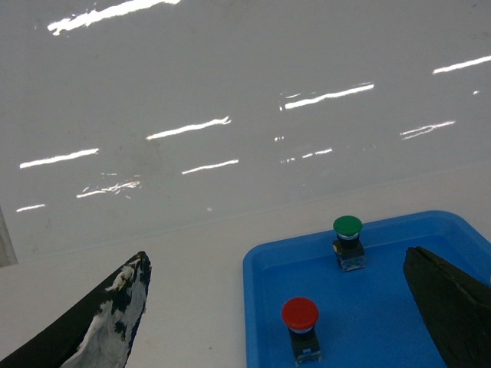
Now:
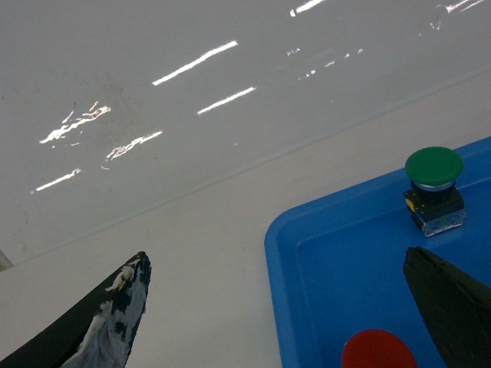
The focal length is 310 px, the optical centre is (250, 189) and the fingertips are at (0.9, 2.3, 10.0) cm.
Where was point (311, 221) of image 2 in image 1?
[275, 254]
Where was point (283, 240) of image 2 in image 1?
[256, 263]
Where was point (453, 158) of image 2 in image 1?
[357, 221]
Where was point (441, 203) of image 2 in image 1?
[351, 249]
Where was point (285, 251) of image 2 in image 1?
[256, 270]
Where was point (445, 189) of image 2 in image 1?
[353, 239]
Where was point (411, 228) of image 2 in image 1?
[335, 266]
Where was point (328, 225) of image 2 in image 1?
[285, 258]
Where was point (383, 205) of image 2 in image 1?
[320, 251]
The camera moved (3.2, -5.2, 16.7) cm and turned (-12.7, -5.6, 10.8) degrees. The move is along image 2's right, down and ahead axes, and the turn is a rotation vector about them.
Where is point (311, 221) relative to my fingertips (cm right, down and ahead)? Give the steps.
Match in image 1: (275, 254)
Lens distortion: small
Corrected for the turn = (275, 254) rotated by (12.7, 5.6, -10.8) degrees = (310, 176)
Shift in y = 176 - 221 = -45 px
Pixels from centre = 176 - 189 = -13 px
Depth = (focal length · move down - pixels from centre · move ahead) / shift = (310 · (-5.2) - (-13) · 16.7) / (-45) = (-1612 - (-217.1)) / (-45) = -1394.9 / (-45) = 31.0 cm
Right of the camera = (x - centre x) · depth / focal length = (311 - 250) · 31.0 / 310 = 6.1 cm
Down from the camera = (y - centre y) · depth / focal length = (221 - 189) · 31.0 / 310 = 3.2 cm
Offset = (right, down, depth) - fingertips = (6.1, 3.2, 31.0) - (0.9, 2.3, 10.0) = (5.2, 0.9, 21.0) cm
Would closing now pinch that exact spot? no
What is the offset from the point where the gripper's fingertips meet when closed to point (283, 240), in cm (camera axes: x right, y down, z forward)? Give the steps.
Match in image 1: (256, 263)
Lens distortion: small
Corrected for the turn = (256, 263) rotated by (12.7, 5.6, -10.8) degrees = (293, 188)
Shift in y = 188 - 240 = -52 px
Pixels from centre = 188 - 189 = -1 px
Depth = (focal length · move down - pixels from centre · move ahead) / shift = (310 · (-5.2) - (-1) · 16.7) / (-52) = (-1612 - (-16.7)) / (-52) = -1595.3 / (-52) = 30.7 cm
Right of the camera = (x - centre x) · depth / focal length = (283 - 250) · 30.7 / 310 = 3.3 cm
Down from the camera = (y - centre y) · depth / focal length = (240 - 189) · 30.7 / 310 = 5.1 cm
Offset = (right, down, depth) - fingertips = (3.3, 5.1, 30.7) - (0.9, 2.3, 10.0) = (2.4, 2.8, 20.7) cm
Would closing now pinch that exact spot? no
